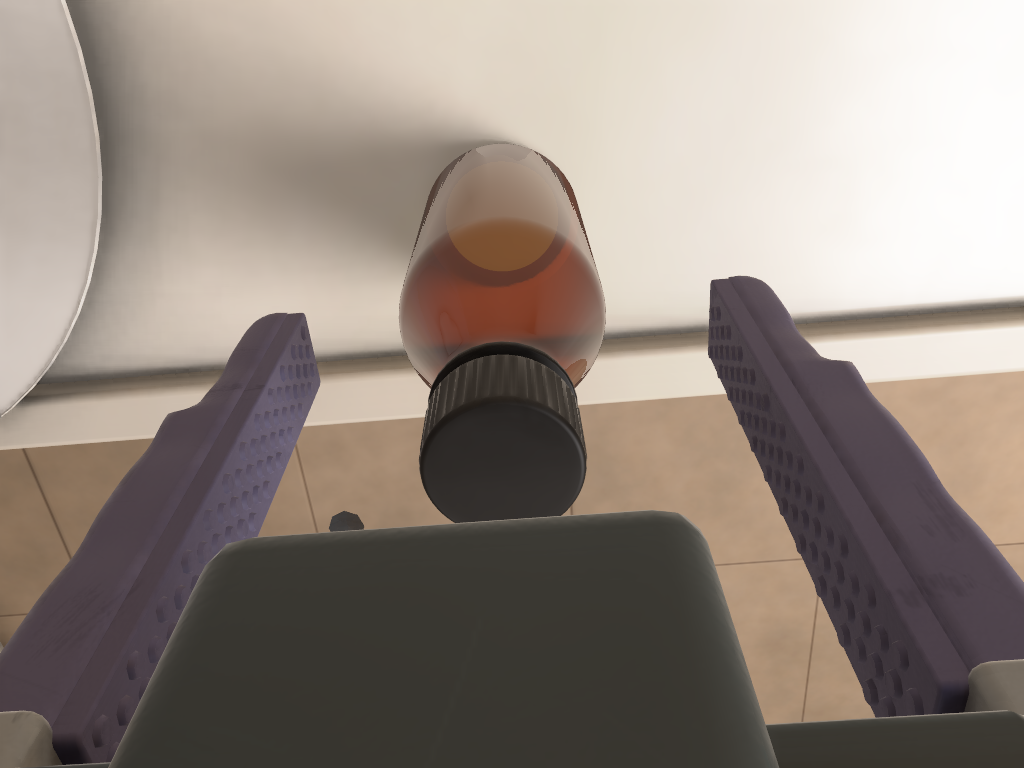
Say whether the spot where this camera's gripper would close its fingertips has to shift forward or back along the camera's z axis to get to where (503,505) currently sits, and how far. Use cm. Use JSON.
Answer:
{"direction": "back", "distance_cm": 3.0}

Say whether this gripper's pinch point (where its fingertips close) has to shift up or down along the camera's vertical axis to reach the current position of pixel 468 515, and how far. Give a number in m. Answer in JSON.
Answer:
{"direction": "down", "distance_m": 0.033}

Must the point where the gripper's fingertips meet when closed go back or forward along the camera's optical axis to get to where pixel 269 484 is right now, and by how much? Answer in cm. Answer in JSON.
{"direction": "back", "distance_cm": 3.3}

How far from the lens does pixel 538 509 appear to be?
0.455ft

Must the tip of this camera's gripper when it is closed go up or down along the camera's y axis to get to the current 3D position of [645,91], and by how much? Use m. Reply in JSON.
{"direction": "up", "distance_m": 0.076}

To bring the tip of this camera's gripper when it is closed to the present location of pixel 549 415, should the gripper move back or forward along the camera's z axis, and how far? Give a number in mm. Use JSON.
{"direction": "back", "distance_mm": 38}

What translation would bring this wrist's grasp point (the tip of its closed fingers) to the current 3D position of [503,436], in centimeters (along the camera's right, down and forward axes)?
(-0.1, 1.9, -3.7)

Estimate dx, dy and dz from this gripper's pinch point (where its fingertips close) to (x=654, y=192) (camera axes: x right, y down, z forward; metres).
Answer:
(0.045, -0.049, 0.088)

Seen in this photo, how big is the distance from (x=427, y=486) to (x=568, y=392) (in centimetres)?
2.9

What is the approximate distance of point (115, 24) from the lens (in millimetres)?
232

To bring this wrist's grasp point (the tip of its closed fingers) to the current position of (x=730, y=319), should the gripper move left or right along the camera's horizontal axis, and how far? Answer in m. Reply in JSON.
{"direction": "right", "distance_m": 0.040}

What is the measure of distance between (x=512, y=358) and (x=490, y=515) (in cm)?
2.7

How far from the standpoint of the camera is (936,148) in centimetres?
25.1

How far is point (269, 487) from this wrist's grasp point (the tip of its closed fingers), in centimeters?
5.8

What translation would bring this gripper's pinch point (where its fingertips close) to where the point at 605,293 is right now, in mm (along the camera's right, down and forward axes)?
(32, -19, 104)

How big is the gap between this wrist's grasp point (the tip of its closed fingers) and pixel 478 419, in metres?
0.042

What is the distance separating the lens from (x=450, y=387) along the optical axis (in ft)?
0.455

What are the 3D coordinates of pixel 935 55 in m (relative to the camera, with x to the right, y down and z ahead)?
(0.123, -0.095, 0.238)

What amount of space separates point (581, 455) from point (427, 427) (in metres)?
0.026

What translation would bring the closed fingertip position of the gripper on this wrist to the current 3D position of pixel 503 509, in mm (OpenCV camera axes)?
(-1, 32, -30)
